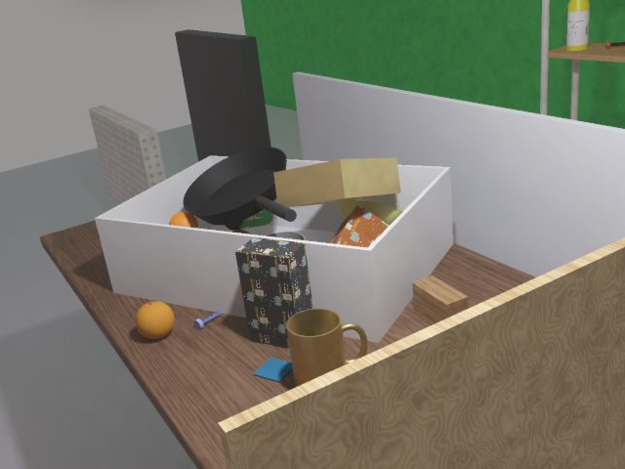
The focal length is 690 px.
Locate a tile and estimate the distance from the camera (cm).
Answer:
[274, 369], 111.1 cm

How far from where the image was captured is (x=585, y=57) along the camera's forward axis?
6.666 ft

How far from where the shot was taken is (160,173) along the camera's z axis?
2.900 meters

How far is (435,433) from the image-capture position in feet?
3.031

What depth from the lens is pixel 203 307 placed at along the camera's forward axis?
1.324 m

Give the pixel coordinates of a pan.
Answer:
(238, 188)

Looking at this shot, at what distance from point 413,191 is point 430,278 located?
284 millimetres

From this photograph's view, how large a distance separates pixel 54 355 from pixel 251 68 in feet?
4.536

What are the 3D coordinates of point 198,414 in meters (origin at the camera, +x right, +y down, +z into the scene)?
(-0.170, 0.269, 1.029)

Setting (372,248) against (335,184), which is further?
(335,184)

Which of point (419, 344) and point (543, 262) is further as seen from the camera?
point (543, 262)

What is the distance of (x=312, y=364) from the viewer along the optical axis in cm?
101.3

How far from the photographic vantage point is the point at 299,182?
4.168 feet

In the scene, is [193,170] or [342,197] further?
[193,170]

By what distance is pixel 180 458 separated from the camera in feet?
6.705

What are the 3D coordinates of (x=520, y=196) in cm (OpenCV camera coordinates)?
(42.3, -7.6, 143.0)

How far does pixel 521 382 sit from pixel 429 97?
2.582ft

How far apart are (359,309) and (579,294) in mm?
335

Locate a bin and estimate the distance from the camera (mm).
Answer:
[337,182], 1218 mm

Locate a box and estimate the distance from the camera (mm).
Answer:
[272, 287], 1129 mm

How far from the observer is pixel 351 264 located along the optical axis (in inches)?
44.01
